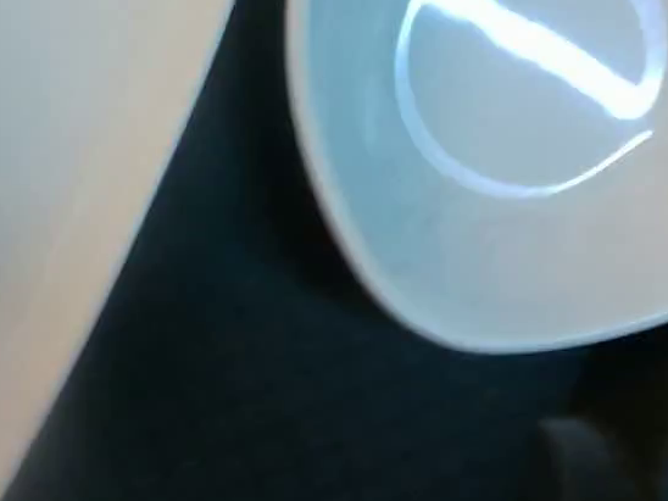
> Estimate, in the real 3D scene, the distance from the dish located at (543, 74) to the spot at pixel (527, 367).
0.072 m.
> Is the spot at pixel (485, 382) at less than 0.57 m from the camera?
Yes.
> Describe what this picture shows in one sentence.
A glossy white dish with rounded edges sits on a dark surface at the upper right, with part of another pale object along the left side.
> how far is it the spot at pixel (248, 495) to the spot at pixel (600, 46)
0.137 m.
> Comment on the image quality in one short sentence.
The image is blurry, with a bright glare at the upper right and a very dark background.
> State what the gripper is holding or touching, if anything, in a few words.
Nothing that can be clearly seen.
